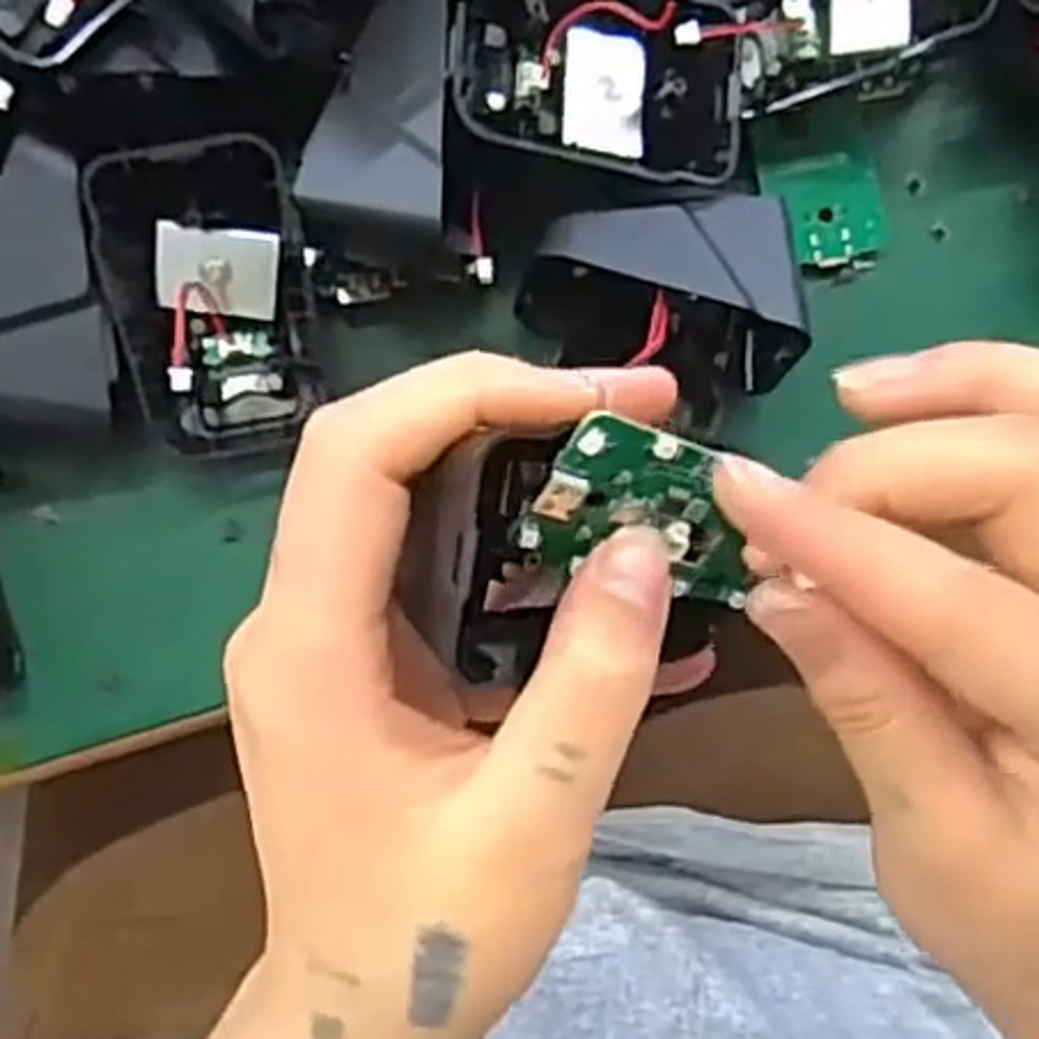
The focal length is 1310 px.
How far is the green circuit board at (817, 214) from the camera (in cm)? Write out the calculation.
Edges: (763, 189), (881, 189)
Real size: about 3.1 cm
Size in pixels = 881 - 763 = 118 px
Distance from the camera = focal length * real size / size in pixels = 1310 * 3.1 / 118 = 34.4 cm
